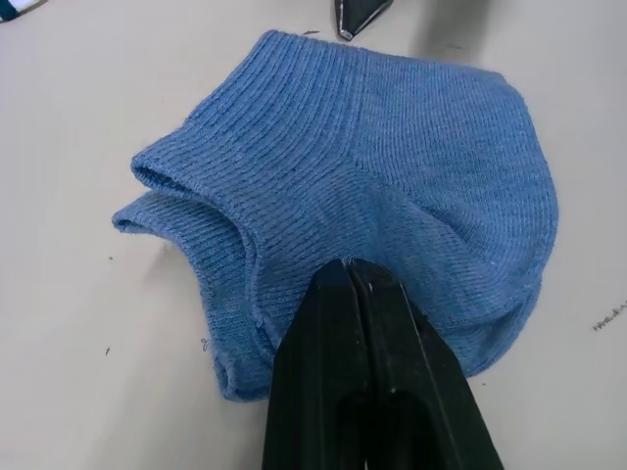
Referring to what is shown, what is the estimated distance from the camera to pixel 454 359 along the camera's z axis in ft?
0.215

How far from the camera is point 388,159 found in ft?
0.359

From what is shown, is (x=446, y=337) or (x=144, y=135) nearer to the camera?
(x=446, y=337)

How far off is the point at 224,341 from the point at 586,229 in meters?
0.105

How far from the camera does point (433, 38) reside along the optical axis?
157 mm

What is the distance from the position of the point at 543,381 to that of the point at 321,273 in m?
0.060

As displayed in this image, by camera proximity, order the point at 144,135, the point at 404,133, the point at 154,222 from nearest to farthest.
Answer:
1. the point at 154,222
2. the point at 404,133
3. the point at 144,135

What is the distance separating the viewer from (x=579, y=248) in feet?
0.360

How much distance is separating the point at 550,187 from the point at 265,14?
5.58 inches

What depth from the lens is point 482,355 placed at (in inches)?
3.50

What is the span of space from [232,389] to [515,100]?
11.2 centimetres

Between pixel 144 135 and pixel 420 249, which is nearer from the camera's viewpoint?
pixel 420 249

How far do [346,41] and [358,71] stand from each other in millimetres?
50

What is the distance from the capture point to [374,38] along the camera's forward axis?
0.528ft

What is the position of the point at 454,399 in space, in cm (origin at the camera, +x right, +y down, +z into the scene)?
(2.1, 2.5, 5.8)

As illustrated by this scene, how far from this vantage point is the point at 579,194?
119 mm

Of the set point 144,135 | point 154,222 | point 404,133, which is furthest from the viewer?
point 144,135

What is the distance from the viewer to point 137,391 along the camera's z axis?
0.325 feet

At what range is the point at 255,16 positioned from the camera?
0.175 metres

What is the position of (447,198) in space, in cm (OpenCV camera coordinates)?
(3.5, -0.9, 10.2)

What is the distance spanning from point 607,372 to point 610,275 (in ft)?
0.089

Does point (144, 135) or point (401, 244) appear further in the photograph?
point (144, 135)

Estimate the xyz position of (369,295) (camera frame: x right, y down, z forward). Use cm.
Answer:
(1.1, 1.2, 7.7)
